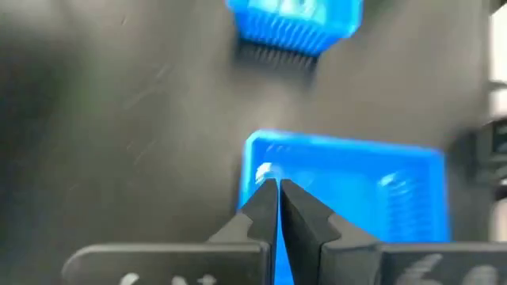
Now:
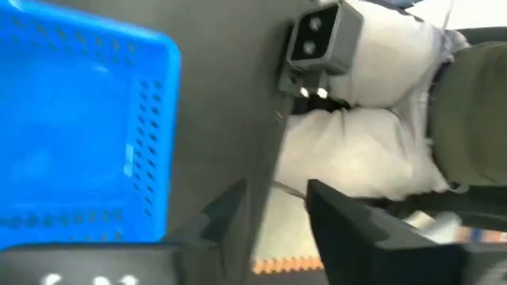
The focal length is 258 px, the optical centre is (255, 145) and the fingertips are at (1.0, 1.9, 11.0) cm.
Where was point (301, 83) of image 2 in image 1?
[501, 174]
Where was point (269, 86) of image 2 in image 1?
[462, 182]
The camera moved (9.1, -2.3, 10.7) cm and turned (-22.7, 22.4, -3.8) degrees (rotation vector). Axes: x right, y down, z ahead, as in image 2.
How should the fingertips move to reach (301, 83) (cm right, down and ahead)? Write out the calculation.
In image 1: (501, 174)
Lens distortion: small
Without the rotation = (501, 174) rotated by (22.7, -22.4, 3.8) degrees = (359, 84)
Shift in x = 359 - 301 = 58 px
Pixels from centre = 359 - 255 = 104 px
Depth = (focal length × move right - pixels from centre × move ahead) / shift = (258 × 9.1 - 104 × 10.7) / 58 = (2347.8 - 1112.8) / 58 = 1235 / 58 = 21.3 cm
Right of the camera = (x - centre x) × depth / focal length = (301 - 255) × 21.3 / 258 = 3.8 cm
Down from the camera = (y - centre y) × depth / focal length = (83 - 145) × 21.3 / 258 = -5.1 cm
From the fingertips = (right, down, depth) - fingertips = (3.8, -5.1, 21.3) - (1.0, 1.9, 11.0) = (2.8, -7.0, 10.3) cm
Is that point where the fingertips would close? no
